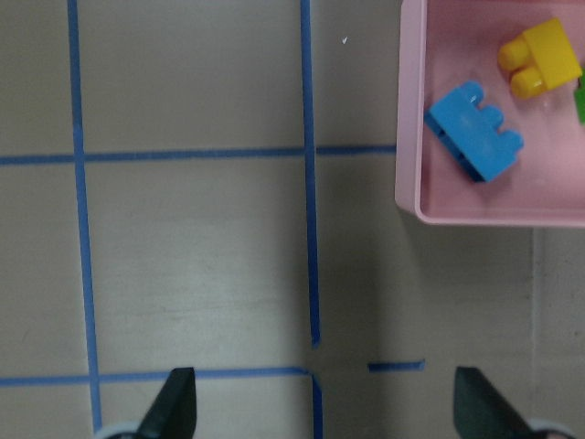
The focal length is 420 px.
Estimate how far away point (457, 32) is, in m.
0.441
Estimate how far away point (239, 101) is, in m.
0.443
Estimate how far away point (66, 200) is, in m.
0.446
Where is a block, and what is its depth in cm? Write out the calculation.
Location: (466, 128)
Edge pixels: (446, 95), (505, 169)
Size in pixels = sqrt((505 - 446)^2 + (169 - 95)^2) = 95 px
True size: about 9.3 cm
Distance = focal length * true size / size in pixels = 420 * 9.3 / 95 = 41.1 cm
